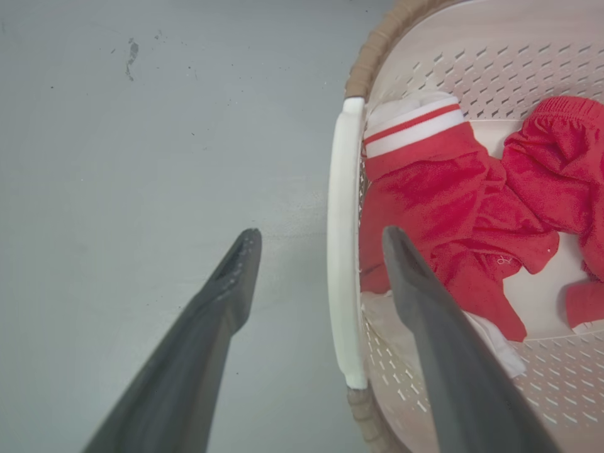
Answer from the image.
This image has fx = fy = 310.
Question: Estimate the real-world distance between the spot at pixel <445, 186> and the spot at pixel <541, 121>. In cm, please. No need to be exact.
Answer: 11

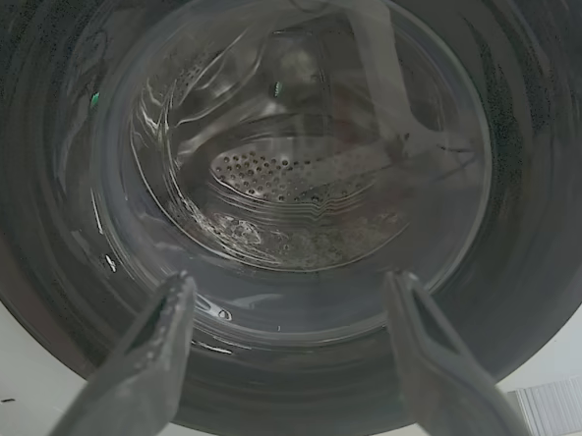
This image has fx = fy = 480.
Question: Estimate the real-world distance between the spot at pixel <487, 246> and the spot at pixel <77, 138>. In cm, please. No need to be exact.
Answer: 33

